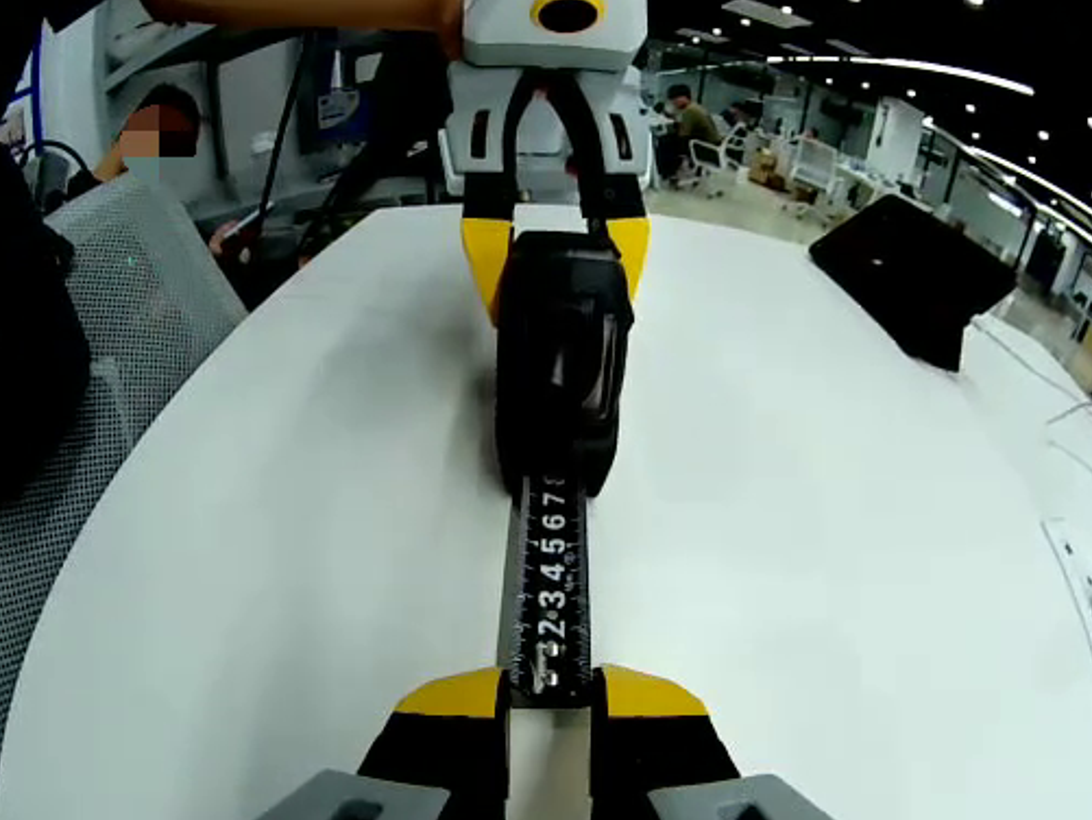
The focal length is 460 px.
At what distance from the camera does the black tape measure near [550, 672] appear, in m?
~0.12 m
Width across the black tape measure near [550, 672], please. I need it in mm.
~21 mm
